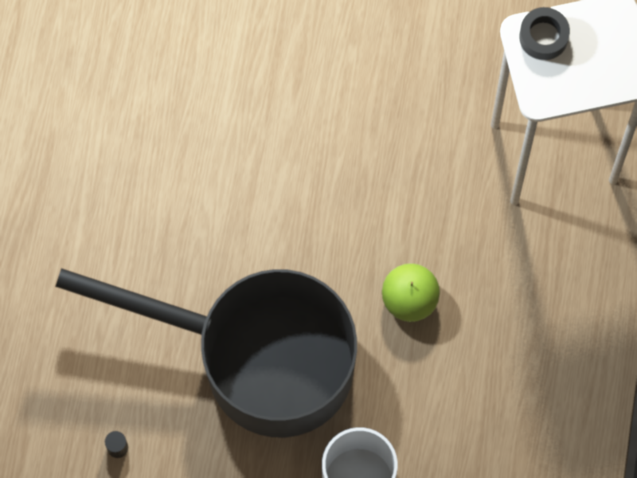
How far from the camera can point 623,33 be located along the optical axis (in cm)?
253.0

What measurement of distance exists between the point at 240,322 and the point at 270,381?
77mm

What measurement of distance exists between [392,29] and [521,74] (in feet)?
1.205

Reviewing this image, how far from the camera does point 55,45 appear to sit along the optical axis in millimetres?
2850

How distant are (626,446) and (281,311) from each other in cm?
41.4

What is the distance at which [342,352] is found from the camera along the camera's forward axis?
107.62 inches

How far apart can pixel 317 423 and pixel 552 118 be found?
446mm

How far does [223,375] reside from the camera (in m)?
2.726

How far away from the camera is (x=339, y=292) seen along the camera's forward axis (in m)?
2.759

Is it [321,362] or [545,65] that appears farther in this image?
[321,362]

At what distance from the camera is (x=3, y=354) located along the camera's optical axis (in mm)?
2739

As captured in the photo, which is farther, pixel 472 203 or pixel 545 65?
pixel 472 203

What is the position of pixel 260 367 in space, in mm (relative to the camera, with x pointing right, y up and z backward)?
(-65, -144, -2729)

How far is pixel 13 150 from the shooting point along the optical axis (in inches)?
110.69

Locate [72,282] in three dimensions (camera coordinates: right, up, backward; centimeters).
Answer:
(-26.6, -4.7, -263.6)

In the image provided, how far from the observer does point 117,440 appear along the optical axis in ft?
8.779

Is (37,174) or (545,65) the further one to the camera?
(37,174)
